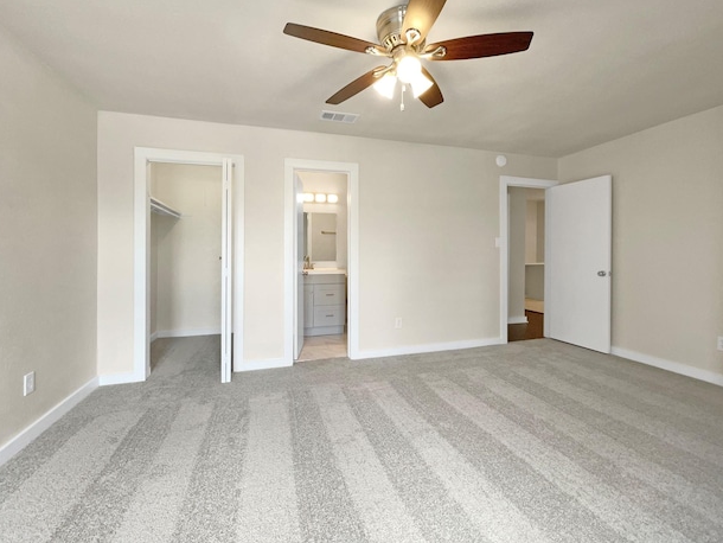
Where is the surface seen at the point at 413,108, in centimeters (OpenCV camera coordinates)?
(45, -141, 272)

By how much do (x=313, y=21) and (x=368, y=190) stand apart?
6.04 feet

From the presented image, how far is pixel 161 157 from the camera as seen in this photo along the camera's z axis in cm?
287

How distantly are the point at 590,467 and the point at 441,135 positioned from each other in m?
3.04

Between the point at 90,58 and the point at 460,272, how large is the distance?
3.70 m

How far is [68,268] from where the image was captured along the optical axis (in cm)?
234

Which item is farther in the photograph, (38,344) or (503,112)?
(503,112)

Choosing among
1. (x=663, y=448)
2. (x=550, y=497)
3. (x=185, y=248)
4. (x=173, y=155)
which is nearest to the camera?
(x=550, y=497)

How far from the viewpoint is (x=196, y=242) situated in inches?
180

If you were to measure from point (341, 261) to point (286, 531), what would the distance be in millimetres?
4168

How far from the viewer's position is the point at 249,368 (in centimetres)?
312

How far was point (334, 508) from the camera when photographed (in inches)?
54.7

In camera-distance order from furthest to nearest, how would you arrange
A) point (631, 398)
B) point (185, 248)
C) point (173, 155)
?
point (185, 248), point (173, 155), point (631, 398)

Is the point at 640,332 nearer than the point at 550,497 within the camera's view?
No

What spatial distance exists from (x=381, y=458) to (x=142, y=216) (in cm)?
278

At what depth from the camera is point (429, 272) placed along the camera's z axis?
3.72m

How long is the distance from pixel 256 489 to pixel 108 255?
7.97 feet

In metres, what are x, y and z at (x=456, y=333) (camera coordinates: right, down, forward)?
(1.17, 0.76, 3.83)

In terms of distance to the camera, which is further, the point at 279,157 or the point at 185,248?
the point at 185,248

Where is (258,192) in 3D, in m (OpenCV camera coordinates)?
(-1.01, -0.78, 3.11)

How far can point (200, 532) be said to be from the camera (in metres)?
1.26

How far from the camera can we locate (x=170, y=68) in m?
2.11

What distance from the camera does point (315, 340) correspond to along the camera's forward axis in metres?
4.24
